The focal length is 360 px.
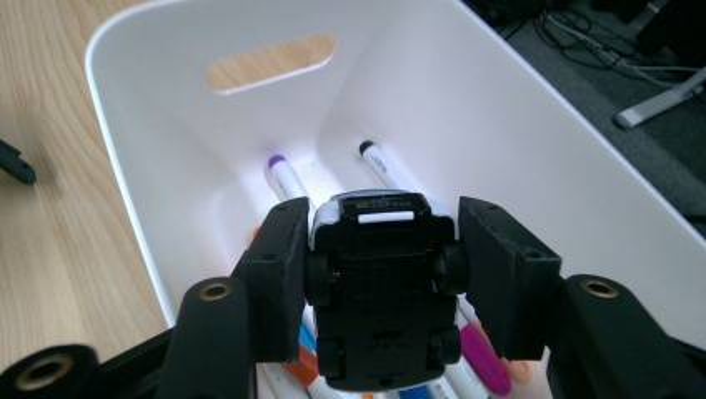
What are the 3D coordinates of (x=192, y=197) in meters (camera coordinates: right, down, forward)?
(-0.114, -0.002, 0.258)

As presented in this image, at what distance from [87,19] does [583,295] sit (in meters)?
0.452

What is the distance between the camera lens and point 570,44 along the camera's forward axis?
1548mm

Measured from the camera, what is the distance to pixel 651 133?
4.462 ft

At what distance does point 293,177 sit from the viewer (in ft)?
0.932

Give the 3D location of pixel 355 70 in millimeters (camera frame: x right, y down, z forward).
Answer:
(2, -88, 248)

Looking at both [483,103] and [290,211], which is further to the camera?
[483,103]

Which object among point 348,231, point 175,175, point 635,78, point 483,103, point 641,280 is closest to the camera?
point 348,231

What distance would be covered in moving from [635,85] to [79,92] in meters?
1.864

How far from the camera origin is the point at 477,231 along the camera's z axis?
87 millimetres

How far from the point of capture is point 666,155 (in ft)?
4.319

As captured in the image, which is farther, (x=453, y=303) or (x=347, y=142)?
(x=347, y=142)

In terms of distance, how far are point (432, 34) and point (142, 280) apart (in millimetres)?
242

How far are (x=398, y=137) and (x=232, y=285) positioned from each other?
0.221 metres

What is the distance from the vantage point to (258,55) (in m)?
0.357

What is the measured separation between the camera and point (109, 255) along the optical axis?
247 mm

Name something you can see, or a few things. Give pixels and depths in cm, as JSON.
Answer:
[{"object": "markers", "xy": [287, 177], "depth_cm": 28.2}, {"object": "black toy car", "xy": [378, 291], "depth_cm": 9.4}]

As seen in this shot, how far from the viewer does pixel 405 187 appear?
0.924 ft
